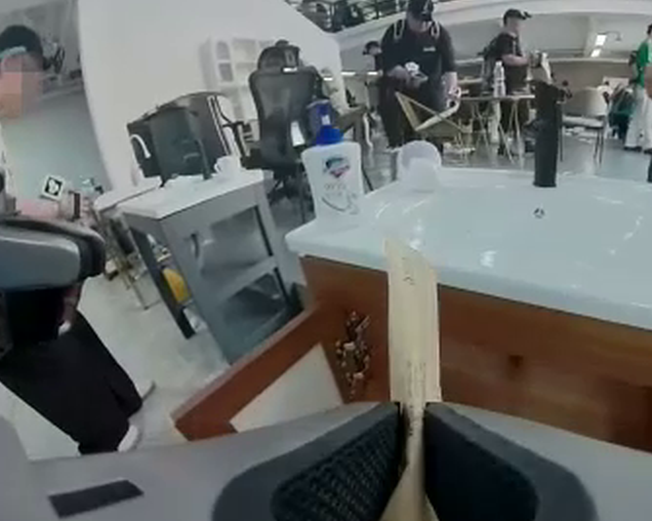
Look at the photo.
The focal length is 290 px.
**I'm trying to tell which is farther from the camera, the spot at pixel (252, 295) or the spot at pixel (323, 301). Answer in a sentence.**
Depth comparison of the spot at pixel (252, 295) and the spot at pixel (323, 301): the farther is the spot at pixel (252, 295).

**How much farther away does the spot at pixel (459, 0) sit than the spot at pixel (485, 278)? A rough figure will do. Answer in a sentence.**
Relative to the spot at pixel (485, 278), the spot at pixel (459, 0) is further back by 366 centimeters.

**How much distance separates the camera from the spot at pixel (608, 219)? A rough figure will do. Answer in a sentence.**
In this image, the depth of the spot at pixel (608, 219) is roughly 27 centimeters.

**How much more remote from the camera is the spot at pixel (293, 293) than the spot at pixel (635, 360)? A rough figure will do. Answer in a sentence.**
With the spot at pixel (635, 360) set to zero depth, the spot at pixel (293, 293) sits at 118 centimeters.

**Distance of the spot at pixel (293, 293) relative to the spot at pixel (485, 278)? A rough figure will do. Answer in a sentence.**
The actual distance between the spot at pixel (485, 278) and the spot at pixel (293, 293) is close to 114 centimeters.

